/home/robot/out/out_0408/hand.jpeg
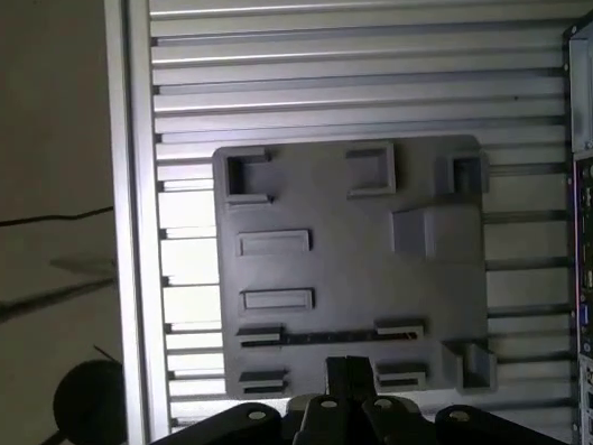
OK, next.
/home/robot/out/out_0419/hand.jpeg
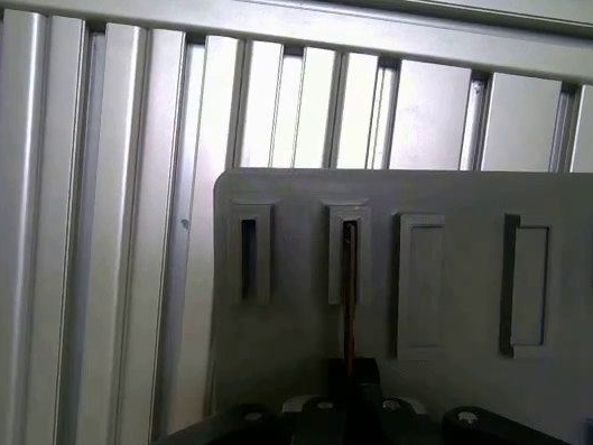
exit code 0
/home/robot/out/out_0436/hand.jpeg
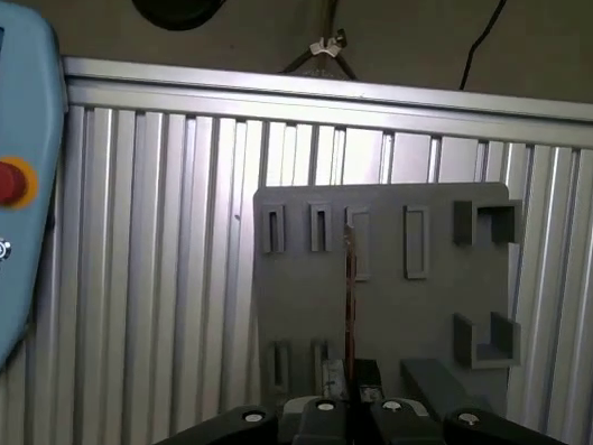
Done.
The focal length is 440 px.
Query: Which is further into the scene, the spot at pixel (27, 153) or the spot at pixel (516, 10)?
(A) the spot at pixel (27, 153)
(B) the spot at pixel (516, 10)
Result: (B) the spot at pixel (516, 10)
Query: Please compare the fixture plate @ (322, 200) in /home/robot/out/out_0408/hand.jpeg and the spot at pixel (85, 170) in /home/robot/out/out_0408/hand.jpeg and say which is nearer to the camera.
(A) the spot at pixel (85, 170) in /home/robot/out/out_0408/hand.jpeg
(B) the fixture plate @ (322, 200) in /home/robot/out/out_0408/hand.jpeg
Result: (B) the fixture plate @ (322, 200) in /home/robot/out/out_0408/hand.jpeg
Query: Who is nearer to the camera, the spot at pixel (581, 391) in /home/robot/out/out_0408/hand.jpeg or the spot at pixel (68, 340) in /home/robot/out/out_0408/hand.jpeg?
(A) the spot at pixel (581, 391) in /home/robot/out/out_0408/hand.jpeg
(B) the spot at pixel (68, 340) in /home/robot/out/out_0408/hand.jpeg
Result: (A) the spot at pixel (581, 391) in /home/robot/out/out_0408/hand.jpeg
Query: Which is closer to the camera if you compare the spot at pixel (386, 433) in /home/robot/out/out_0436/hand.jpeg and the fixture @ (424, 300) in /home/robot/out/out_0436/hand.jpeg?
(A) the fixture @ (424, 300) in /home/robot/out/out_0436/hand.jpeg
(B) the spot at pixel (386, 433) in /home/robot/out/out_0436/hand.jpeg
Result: (B) the spot at pixel (386, 433) in /home/robot/out/out_0436/hand.jpeg
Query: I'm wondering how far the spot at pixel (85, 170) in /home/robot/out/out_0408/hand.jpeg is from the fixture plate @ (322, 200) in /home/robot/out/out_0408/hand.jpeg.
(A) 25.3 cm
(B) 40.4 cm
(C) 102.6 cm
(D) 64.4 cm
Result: (C) 102.6 cm
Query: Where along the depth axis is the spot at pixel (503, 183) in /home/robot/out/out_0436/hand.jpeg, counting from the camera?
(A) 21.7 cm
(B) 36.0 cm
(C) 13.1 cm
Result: (B) 36.0 cm
